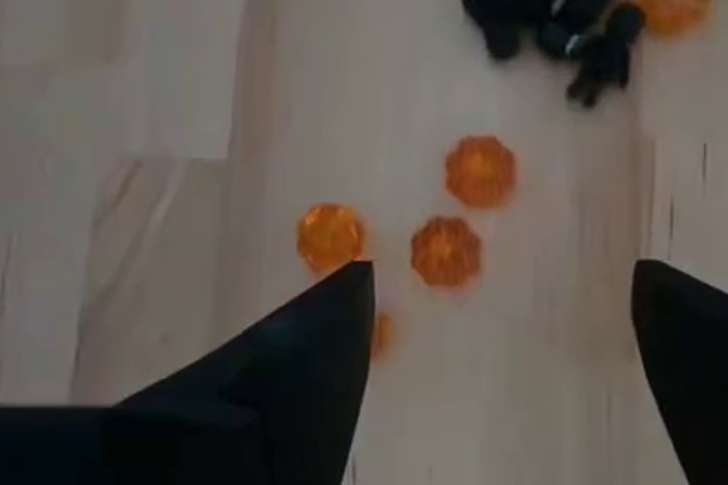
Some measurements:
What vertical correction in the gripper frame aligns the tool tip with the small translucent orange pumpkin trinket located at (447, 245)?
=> down 1 inch
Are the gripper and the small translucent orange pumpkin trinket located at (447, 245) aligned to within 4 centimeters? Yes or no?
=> yes
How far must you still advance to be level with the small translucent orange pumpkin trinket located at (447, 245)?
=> 3 inches
